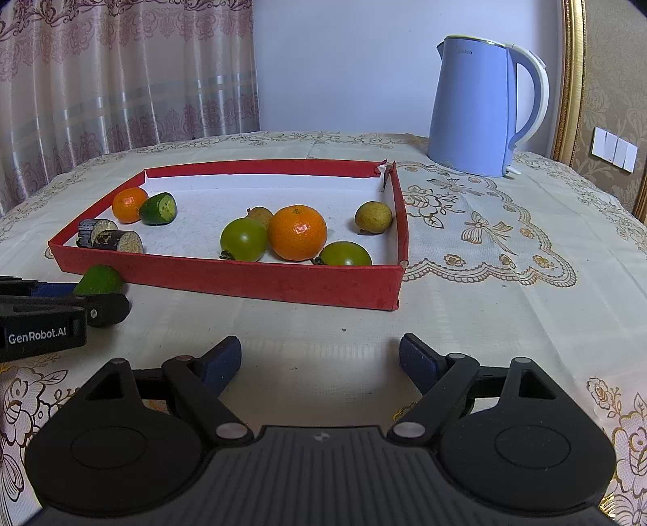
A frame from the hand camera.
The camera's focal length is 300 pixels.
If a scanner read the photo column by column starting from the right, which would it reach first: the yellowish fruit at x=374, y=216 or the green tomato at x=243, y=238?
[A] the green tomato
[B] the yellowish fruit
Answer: B
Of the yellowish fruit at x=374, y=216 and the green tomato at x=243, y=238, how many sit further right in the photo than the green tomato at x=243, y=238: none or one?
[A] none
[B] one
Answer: B
